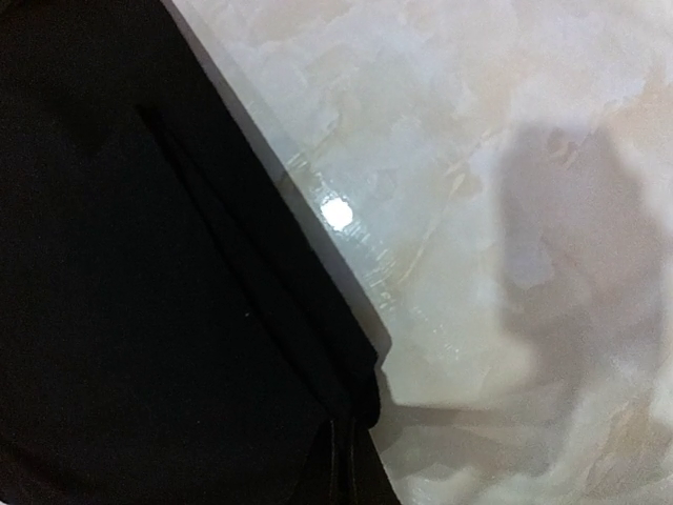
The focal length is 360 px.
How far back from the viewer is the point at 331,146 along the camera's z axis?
0.308 ft

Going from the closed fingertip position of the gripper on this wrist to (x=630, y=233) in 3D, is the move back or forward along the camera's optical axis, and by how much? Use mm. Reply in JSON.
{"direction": "back", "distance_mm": 21}

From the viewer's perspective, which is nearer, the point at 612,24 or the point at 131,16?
the point at 612,24

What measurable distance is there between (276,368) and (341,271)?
0.037m

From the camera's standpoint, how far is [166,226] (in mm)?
112

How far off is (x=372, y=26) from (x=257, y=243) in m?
0.071

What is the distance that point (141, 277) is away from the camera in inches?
4.61

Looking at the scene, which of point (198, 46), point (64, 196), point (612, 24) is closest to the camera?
point (612, 24)

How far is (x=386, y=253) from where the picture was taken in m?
0.093

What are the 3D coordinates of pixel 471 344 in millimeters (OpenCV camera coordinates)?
(35, 25, 88)

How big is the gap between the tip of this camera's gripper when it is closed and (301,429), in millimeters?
17

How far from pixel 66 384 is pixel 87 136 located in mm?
122

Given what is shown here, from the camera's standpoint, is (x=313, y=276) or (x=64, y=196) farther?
(x=64, y=196)

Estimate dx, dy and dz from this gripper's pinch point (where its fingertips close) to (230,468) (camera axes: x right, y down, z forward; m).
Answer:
(-0.042, 0.030, 0.022)

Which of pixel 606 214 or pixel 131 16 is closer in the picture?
pixel 606 214

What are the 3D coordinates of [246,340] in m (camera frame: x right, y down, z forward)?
(-0.028, 0.028, 0.106)

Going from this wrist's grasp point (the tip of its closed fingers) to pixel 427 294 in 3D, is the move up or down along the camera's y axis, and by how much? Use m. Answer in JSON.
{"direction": "up", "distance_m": 0.042}

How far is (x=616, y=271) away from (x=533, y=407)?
4.4 cm

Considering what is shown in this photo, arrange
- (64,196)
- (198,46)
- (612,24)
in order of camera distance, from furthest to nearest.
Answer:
(64,196), (198,46), (612,24)

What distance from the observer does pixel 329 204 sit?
0.096 metres

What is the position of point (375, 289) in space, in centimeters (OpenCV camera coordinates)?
(1.0, 1.0, 9.4)

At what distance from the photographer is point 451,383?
0.091 meters

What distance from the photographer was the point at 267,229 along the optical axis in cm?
10.1

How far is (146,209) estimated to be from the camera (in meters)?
0.114

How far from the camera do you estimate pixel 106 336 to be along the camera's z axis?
0.412 ft

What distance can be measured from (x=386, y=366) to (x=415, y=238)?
0.119 feet
